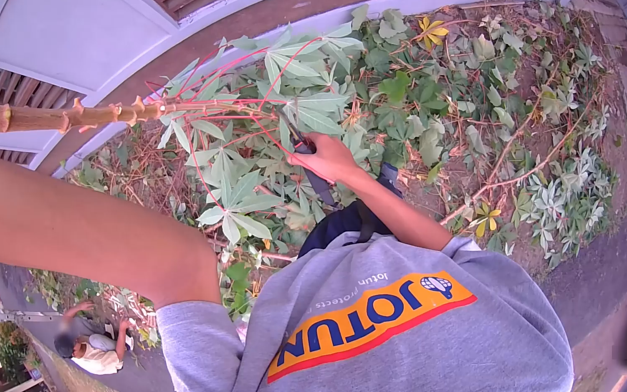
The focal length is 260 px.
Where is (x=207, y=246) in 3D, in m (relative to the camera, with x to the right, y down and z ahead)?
(-0.106, 0.052, 0.240)

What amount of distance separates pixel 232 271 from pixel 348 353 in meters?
1.328

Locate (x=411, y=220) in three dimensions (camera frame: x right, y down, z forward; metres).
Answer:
(0.151, 0.040, 0.375)

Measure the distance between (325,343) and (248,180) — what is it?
496 millimetres

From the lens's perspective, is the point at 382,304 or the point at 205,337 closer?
the point at 205,337

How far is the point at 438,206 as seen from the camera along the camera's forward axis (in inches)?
53.44

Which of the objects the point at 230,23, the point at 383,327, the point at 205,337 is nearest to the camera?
the point at 205,337

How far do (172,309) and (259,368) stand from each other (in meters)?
0.100

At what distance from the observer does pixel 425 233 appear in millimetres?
365

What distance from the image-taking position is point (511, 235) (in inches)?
50.40

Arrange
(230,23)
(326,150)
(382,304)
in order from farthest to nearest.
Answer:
(230,23), (326,150), (382,304)

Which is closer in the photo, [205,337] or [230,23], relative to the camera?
[205,337]

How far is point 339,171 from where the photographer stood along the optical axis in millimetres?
407

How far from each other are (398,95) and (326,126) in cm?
90.7

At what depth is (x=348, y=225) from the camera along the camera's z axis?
1.704 feet

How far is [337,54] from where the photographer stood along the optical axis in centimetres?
49.8

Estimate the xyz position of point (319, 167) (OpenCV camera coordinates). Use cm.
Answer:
(1.0, -4.6, 41.0)

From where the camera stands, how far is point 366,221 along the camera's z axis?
433 mm

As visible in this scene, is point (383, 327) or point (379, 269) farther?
point (379, 269)

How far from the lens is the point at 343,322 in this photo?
239mm

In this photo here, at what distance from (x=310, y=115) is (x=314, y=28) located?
89.1cm

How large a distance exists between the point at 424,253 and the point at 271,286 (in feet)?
0.705

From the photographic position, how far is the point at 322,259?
37.2 cm
